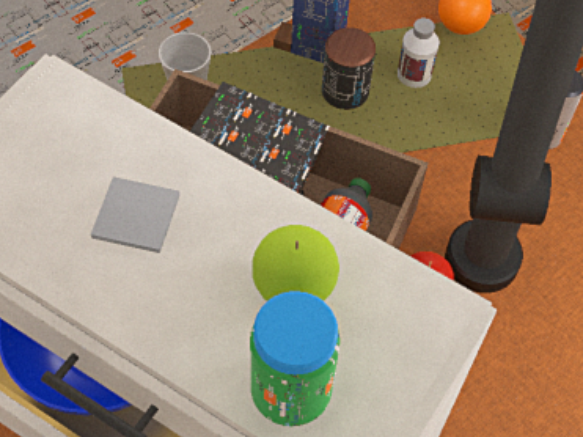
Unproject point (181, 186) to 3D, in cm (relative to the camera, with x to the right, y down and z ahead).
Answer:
(-10.1, -3.0, 94.6)

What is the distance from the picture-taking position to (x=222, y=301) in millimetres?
887

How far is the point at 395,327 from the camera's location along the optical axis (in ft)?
2.881

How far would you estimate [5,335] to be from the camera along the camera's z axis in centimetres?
100.0

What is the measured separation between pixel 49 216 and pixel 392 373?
0.337 m

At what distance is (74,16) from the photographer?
2.786m

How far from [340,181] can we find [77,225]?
63.1 cm

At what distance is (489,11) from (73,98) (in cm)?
83.8

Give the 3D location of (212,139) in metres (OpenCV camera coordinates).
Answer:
(-0.101, -0.102, 1.319)

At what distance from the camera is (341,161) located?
1.449 metres

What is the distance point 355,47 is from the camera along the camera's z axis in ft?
4.900

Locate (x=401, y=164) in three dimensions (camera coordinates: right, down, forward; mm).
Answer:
(149, -74, 1395)

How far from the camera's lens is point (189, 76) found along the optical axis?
1.445 meters

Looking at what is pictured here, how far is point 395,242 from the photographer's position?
1355mm

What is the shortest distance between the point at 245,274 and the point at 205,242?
0.048 meters

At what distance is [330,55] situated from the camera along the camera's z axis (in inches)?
58.55
